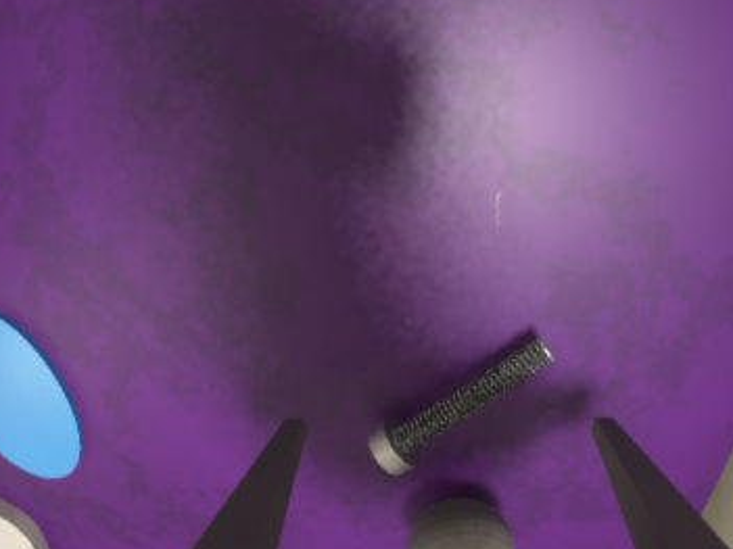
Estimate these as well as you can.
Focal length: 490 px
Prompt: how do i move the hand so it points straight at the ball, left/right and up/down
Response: Lining up the fingers on the ball means moving them 0.3 cm right and 4.2 cm down.

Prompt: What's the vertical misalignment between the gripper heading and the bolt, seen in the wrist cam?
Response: According to the wrist camera, the bolt sits relative to the claw's center line at 0.6 cm up.

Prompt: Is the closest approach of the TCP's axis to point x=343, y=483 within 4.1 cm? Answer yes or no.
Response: No

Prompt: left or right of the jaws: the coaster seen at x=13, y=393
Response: To reach the coaster, the hand has to go left.

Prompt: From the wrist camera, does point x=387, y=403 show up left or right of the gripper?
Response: Horizontally, point x=387, y=403 is offset from the gripper to the left.

